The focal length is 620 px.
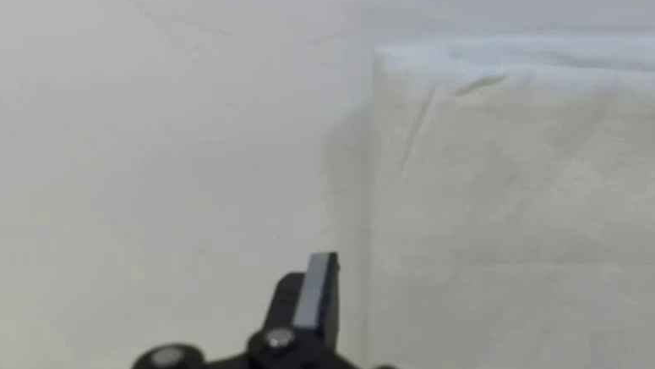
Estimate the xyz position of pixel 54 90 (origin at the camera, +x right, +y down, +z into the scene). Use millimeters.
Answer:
(-106, -36, 256)

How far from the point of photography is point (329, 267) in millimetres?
145

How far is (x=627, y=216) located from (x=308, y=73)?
0.13 metres

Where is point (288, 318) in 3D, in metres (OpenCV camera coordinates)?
(-0.008, 0.027, 0.127)

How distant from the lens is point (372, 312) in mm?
249

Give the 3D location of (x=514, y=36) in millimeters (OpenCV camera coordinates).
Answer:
(67, -53, 220)

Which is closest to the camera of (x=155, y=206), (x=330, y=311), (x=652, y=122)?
(x=330, y=311)

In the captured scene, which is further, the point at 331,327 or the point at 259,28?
the point at 259,28

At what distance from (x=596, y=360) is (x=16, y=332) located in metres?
0.25

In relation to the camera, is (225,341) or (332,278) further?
(225,341)

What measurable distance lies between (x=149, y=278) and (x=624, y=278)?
19.2cm

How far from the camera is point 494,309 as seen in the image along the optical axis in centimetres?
24.0

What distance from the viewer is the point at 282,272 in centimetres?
25.6

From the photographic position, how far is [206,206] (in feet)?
0.84

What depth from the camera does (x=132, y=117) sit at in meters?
0.25

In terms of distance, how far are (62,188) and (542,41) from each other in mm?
197

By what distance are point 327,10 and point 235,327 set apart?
0.442ft

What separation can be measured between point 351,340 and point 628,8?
0.543ft

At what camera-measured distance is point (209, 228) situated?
25.7 centimetres

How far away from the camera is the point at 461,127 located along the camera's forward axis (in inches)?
8.89

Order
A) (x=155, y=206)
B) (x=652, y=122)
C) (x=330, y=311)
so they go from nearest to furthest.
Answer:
(x=330, y=311) < (x=652, y=122) < (x=155, y=206)

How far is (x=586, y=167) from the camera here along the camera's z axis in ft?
0.73

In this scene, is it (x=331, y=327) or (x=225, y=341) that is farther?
(x=225, y=341)
